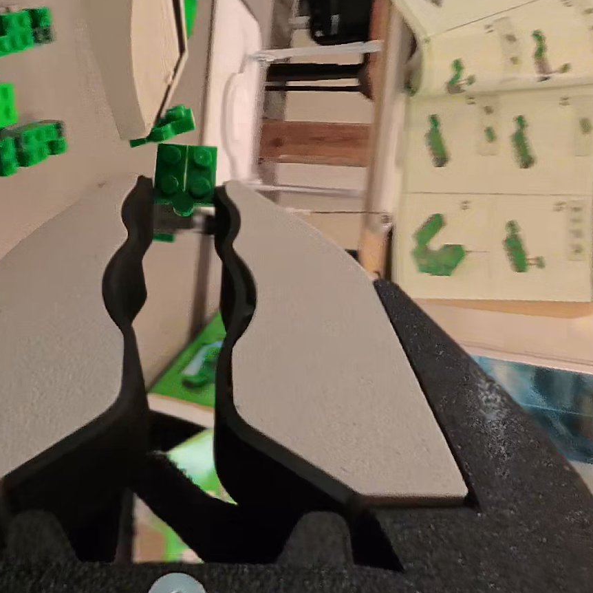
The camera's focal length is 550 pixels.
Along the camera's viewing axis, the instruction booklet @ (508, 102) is 528 mm out.
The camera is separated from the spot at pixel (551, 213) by 555 mm.
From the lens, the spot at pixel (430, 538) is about 67 mm away.
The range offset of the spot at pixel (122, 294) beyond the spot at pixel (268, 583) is 36 mm.
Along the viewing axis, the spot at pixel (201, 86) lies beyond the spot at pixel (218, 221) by 353 mm.
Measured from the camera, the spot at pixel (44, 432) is 66 mm away.
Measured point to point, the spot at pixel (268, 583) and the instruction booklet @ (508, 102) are 546 mm apart.
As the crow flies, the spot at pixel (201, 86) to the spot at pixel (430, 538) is 472 mm.
